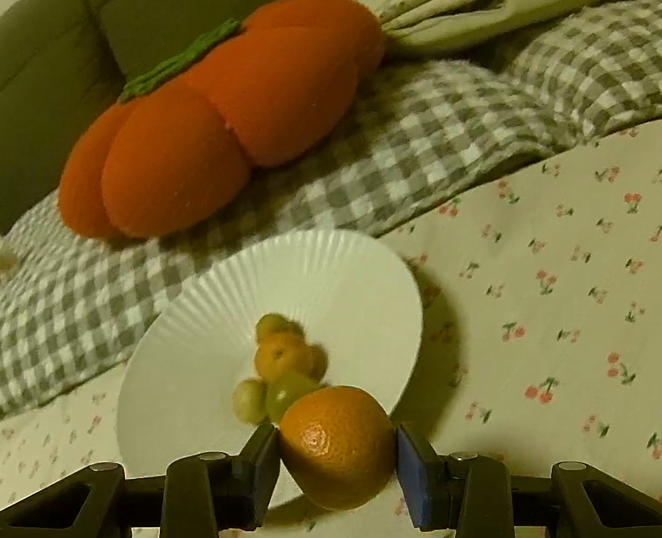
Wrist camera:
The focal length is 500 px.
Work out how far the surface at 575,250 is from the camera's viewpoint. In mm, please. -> approximately 290mm
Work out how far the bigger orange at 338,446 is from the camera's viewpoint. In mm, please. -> approximately 123mm
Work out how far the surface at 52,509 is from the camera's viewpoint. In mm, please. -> approximately 70mm
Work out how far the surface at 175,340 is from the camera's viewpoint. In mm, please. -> approximately 355mm
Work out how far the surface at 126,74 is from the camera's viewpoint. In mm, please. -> approximately 832mm
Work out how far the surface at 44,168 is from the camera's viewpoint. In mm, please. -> approximately 860mm
